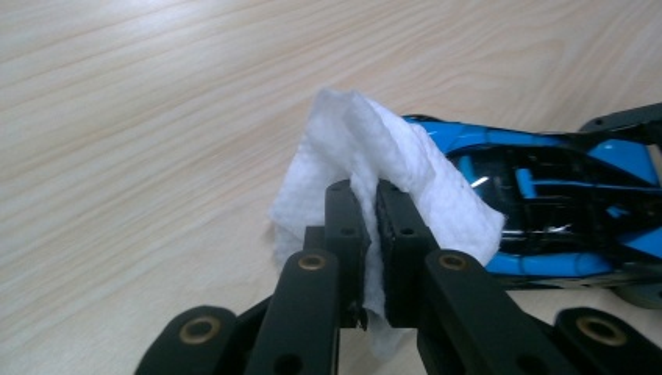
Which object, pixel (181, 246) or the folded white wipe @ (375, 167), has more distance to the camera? pixel (181, 246)
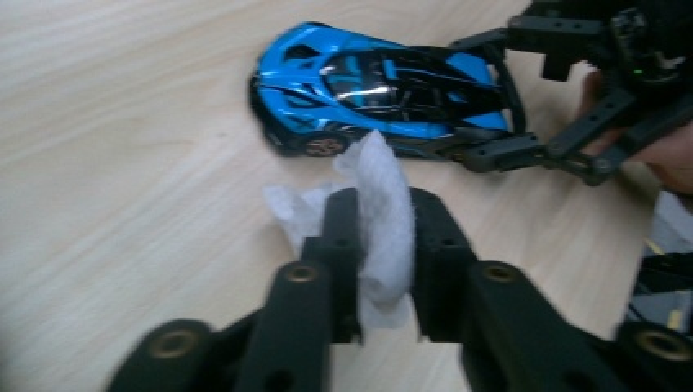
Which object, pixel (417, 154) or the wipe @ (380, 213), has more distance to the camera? pixel (417, 154)
